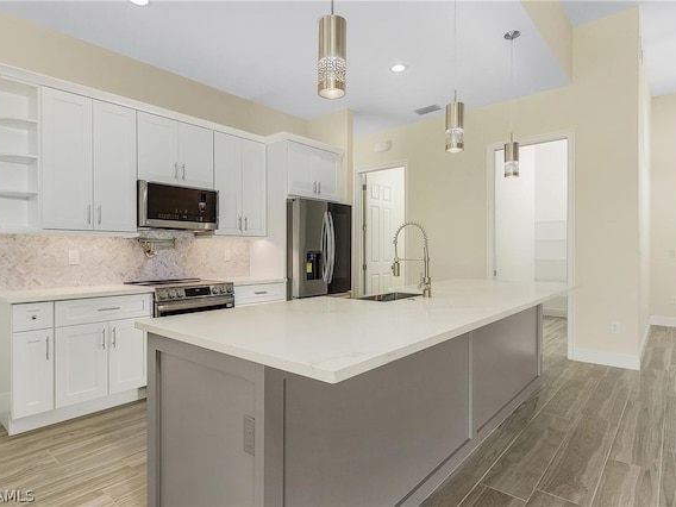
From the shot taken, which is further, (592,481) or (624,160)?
(624,160)

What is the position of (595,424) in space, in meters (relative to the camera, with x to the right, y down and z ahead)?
(1.72, 1.14, 2.71)

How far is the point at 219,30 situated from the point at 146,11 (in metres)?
0.53

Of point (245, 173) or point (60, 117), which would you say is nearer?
point (60, 117)

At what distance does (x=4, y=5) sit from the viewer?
2865mm

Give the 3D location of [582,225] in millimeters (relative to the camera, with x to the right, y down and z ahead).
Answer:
(2526, -290, 4189)

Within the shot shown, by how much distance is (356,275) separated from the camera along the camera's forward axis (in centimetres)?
589

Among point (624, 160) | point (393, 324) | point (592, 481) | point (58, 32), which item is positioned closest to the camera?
point (393, 324)

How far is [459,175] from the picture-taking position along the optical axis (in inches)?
199

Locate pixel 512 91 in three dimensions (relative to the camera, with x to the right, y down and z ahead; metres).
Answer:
(1.88, -1.76, 4.37)

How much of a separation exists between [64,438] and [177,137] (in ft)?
8.18

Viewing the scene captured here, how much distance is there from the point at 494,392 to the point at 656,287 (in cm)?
511

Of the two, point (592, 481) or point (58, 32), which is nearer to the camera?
point (592, 481)

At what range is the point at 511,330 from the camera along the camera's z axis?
9.45 ft

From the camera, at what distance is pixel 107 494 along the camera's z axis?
75.3 inches

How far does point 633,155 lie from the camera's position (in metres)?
3.89

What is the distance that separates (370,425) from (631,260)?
11.8ft

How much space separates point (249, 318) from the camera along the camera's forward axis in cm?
173

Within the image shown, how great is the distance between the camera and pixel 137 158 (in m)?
3.32

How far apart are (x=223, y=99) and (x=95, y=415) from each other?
3307 mm

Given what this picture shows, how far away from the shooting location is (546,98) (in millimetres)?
4399

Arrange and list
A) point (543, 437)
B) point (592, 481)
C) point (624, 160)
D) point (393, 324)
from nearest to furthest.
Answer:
point (393, 324), point (592, 481), point (543, 437), point (624, 160)

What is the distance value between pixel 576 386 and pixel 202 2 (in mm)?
4230
